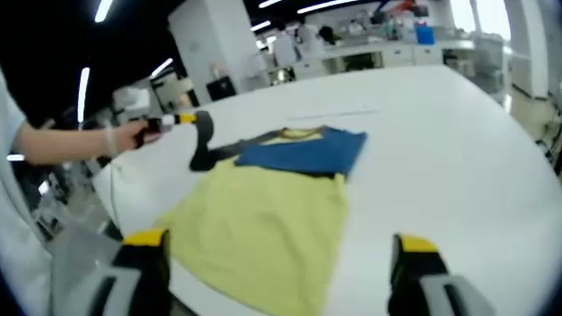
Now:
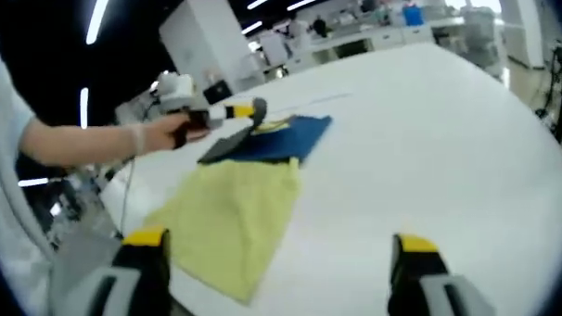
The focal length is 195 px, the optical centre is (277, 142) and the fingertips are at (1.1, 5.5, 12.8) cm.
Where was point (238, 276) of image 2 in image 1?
[294, 298]
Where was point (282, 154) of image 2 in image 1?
[322, 167]
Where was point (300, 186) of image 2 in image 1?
[346, 202]
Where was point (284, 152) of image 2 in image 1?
[324, 165]
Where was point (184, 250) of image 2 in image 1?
[207, 261]
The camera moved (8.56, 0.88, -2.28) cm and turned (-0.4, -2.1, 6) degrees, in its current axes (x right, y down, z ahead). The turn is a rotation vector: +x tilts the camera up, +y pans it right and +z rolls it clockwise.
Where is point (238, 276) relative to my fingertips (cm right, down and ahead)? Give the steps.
Match in image 1: (294, 298)
Lens distortion: too large to triangulate
Depth by eye ≈ 18.0 cm
Right of the camera ≈ -4.4 cm
Down from the camera ≈ 15.3 cm
Offset = (right, down, depth) − fingertips = (-4.4, 15.3, 18.0) − (1.1, 5.5, 12.8) = (-5.5, 9.8, 5.2) cm
Is that point where the fingertips would close? no
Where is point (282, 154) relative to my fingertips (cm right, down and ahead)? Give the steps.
Match in image 1: (322, 167)
Lens distortion: small
With the camera's turn undone = (322, 167) rotated by (0.4, 2.1, -6) degrees = (332, 161)
Disparity in x = 332 − 282 = 50 px
Pixels from centre = 332 − 277 = 55 px
Depth = (focal length × move right − pixels from centre × move ahead) / disparity = (195 × 8.56 − 55 × (-2.28)) / 50 = (1669.2 − (-125.4)) / 50 = 1794.6 / 50 = 35.9 cm
Right of the camera = (x − centre x) × depth / focal length = (282 − 277) × 35.9 / 195 = 0.9 cm
Down from the camera = (y − centre y) × depth / focal length = (154 − 142) × 35.9 / 195 = 2.2 cm
Offset = (right, down, depth) − fingertips = (0.9, 2.2, 35.9) − (1.1, 5.5, 12.8) = (-0.2, -3.3, 23.1) cm
Is that point where the fingertips would close? no
